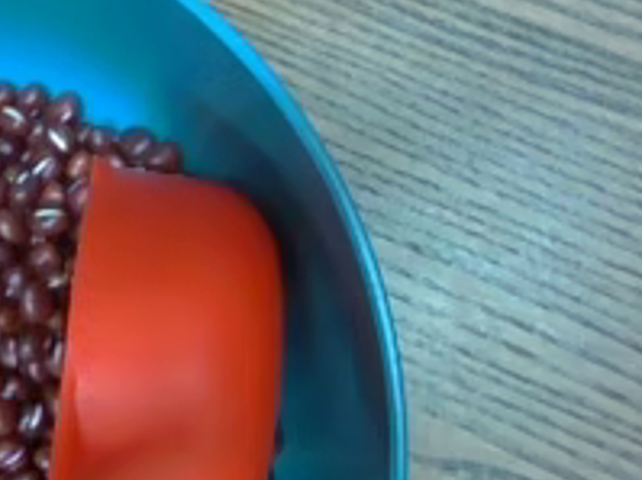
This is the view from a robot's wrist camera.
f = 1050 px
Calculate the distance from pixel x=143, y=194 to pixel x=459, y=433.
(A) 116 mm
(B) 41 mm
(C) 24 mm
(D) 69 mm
A
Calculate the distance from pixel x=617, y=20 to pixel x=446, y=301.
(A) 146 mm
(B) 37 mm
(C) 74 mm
C
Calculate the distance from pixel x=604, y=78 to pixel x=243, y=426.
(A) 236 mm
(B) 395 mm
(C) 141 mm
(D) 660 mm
C
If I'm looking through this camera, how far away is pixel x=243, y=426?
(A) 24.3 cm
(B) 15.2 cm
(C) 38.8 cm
B
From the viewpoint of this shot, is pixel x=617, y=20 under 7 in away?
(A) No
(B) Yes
A
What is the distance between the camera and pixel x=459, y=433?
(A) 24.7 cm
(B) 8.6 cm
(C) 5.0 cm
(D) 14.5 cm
A
